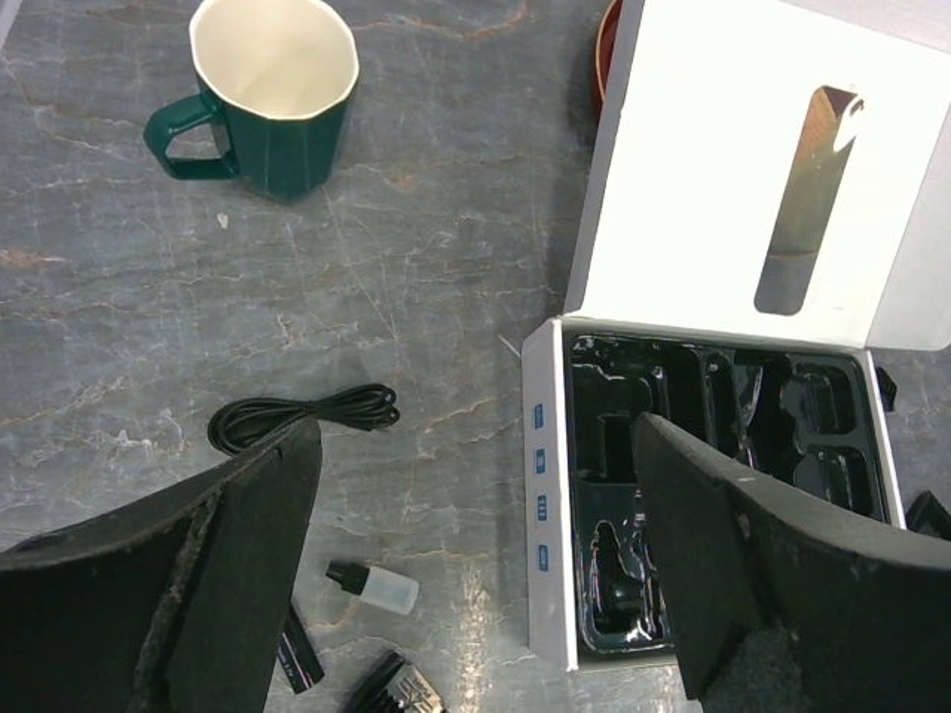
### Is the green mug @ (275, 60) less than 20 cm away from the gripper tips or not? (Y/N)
N

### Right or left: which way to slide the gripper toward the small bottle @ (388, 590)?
left

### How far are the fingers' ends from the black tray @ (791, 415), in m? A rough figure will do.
0.36 m

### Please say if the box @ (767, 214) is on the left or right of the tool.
right

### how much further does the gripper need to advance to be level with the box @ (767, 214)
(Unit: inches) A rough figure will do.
9 in

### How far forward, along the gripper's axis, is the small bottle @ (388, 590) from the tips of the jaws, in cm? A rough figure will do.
3 cm

